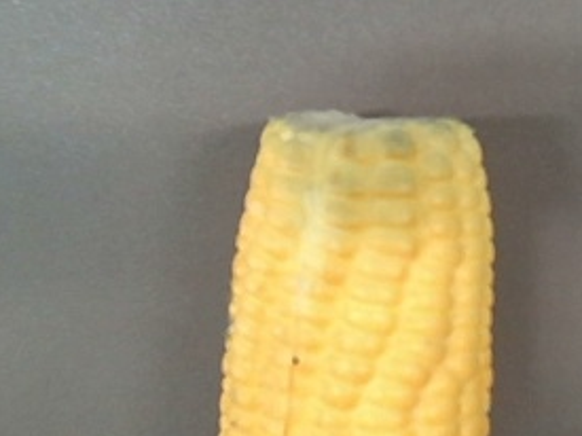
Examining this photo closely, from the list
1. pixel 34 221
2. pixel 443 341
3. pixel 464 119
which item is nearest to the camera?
pixel 443 341

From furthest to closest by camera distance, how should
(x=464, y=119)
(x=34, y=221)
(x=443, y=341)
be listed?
1. (x=34, y=221)
2. (x=464, y=119)
3. (x=443, y=341)

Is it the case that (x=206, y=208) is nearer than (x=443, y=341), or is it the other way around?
(x=443, y=341)

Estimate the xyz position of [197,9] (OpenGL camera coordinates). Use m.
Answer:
(-0.017, 0.038, -0.156)

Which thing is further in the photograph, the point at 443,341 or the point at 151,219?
the point at 151,219

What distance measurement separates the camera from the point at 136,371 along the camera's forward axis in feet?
0.57

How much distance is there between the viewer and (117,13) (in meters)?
0.16

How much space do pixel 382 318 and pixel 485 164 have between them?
0.04 m

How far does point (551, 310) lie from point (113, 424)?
0.308ft

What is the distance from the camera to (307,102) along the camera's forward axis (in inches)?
6.11

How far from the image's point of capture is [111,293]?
0.17m

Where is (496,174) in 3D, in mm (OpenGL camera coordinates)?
(39, 8, -151)

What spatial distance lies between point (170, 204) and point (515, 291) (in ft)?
0.23

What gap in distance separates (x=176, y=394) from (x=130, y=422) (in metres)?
0.01

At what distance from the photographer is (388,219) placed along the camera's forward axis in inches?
4.86

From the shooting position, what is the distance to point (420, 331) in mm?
124

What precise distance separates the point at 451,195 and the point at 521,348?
0.05 meters

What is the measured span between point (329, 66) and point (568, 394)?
0.259 ft

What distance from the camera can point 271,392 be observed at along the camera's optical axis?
0.431ft

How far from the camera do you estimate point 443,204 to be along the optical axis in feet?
0.41

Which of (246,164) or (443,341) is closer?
(443,341)

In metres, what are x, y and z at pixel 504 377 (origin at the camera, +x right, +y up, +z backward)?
(0.042, -0.032, -0.158)

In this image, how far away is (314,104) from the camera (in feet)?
0.51
